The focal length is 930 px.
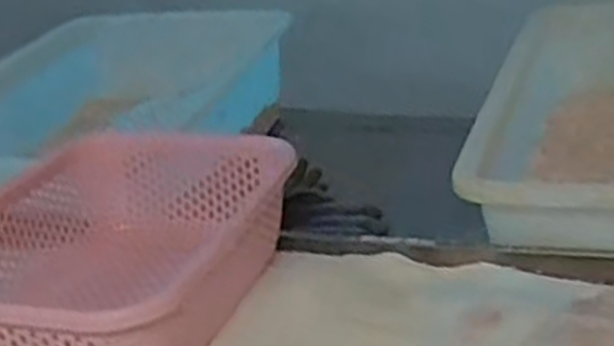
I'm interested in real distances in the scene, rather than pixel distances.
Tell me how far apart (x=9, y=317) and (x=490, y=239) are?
1.396 ft

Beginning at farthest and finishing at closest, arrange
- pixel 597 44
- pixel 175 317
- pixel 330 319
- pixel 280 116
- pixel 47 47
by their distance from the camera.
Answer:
1. pixel 47 47
2. pixel 280 116
3. pixel 597 44
4. pixel 330 319
5. pixel 175 317

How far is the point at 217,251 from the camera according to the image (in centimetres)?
79.4

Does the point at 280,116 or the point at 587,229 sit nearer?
the point at 587,229

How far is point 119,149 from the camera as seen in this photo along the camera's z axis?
94.4cm

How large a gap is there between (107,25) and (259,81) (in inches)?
10.12

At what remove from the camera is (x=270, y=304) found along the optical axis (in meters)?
0.795

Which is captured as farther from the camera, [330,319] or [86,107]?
[86,107]

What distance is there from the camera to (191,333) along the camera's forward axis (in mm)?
686

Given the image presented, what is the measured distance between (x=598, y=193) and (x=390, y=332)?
0.206 m

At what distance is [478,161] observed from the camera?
109.9 centimetres

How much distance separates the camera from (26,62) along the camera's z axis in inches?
60.26

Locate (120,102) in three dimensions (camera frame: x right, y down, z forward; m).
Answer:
(-0.302, -0.115, 1.518)

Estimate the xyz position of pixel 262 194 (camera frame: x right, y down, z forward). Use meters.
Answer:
(-0.042, 0.021, 0.885)

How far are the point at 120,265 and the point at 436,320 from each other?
0.357 m

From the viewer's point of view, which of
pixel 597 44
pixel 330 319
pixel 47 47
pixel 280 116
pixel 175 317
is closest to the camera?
pixel 175 317

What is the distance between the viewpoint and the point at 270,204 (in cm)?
89.3

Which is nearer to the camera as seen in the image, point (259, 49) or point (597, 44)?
point (597, 44)

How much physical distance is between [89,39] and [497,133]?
71.2cm

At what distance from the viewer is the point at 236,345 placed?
2.424 ft

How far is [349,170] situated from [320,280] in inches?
14.20

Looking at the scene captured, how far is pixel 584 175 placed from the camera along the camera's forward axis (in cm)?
106.4

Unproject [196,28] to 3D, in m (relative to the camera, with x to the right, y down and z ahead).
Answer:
(-0.166, -0.217, 1.403)
